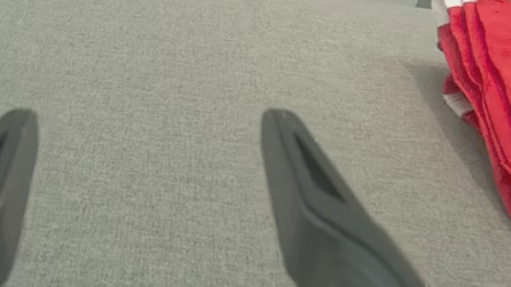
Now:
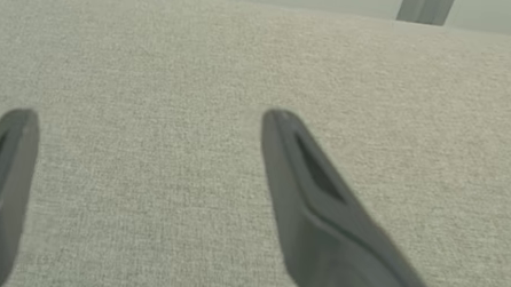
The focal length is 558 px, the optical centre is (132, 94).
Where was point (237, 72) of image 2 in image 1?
[252, 58]
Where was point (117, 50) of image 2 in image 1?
[125, 34]
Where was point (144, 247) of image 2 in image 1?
[151, 245]
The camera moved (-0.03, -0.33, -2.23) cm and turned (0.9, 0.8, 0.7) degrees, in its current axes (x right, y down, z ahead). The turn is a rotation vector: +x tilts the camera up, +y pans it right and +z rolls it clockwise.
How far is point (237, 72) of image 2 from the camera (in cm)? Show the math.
Match in image 1: (252, 58)
Lens distortion: small
With the camera's turn undone = (252, 58) rotated by (-0.9, -0.8, -0.7) degrees = (243, 65)
Parallax in y = 65 − 72 = -7 px, too small to triangulate
Depth ≈ 39.2 cm
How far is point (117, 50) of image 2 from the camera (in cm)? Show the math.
Match in image 1: (125, 34)
Lens distortion: small
With the camera's turn undone = (125, 34) rotated by (-0.9, -0.8, -0.7) degrees = (117, 43)
Parallax in y = 43 − 50 = -7 px, too small to triangulate
Depth ≈ 40.8 cm
